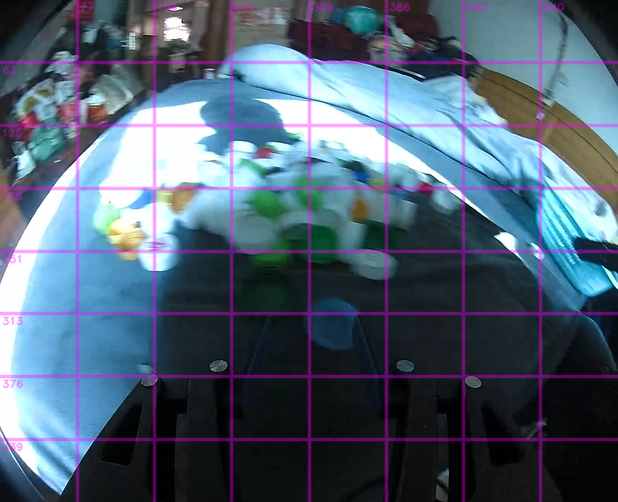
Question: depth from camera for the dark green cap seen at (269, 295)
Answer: Roughly 15.5 cm from the viewpoint.

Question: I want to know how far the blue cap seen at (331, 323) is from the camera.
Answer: That's 14.9 cm.

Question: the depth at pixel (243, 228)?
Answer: Roughly 16.6 cm.

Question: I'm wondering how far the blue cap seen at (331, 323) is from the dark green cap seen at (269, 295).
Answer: About 4.5 cm apart.

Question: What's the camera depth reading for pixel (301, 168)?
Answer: The camera is 20.3 cm from pixel (301, 168).

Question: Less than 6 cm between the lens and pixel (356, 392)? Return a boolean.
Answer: false

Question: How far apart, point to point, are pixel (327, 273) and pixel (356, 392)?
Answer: Roughly 8.8 cm in a straight line.

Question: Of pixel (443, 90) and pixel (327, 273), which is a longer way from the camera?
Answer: Probably pixel (443, 90).

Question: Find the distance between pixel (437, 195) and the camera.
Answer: Close to 28.0 cm.

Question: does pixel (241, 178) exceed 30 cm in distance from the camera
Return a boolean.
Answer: false

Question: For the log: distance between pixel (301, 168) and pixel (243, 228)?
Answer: They're about 8.2 cm apart.

